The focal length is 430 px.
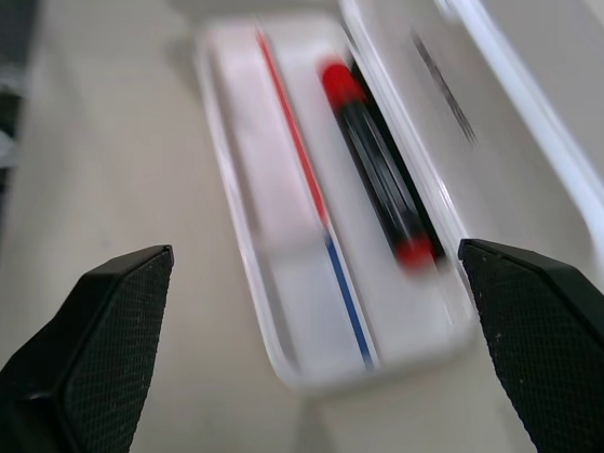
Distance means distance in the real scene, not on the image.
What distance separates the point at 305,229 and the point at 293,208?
14 mm

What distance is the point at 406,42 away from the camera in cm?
19.3

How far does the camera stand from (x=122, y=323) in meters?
0.071

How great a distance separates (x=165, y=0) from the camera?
0.280 meters

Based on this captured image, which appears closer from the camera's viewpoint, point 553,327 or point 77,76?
point 553,327

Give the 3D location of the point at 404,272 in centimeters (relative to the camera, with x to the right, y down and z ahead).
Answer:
(4.8, 2.2, 20.4)

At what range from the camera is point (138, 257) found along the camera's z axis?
8.7 cm

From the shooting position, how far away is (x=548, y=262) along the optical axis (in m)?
0.079

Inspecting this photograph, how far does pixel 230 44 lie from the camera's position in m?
0.265

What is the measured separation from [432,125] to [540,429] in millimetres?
146

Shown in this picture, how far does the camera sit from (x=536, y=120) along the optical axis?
12.1cm

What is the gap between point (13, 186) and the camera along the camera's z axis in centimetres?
20.8

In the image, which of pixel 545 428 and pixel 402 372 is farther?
pixel 402 372

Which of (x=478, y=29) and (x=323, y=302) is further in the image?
(x=323, y=302)

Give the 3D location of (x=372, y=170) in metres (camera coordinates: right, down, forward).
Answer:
(0.034, -0.028, 0.211)

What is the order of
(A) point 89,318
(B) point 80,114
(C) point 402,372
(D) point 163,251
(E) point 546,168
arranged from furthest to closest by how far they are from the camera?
1. (B) point 80,114
2. (C) point 402,372
3. (E) point 546,168
4. (D) point 163,251
5. (A) point 89,318

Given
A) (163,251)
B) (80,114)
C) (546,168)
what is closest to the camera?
(163,251)

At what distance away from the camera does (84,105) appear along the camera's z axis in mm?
235

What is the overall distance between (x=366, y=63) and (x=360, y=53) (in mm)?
12

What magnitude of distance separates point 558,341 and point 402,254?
0.419 feet

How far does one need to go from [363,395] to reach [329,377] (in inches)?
0.62

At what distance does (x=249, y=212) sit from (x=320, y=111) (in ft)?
0.254

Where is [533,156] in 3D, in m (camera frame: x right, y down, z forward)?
(0.067, -0.021, 0.126)
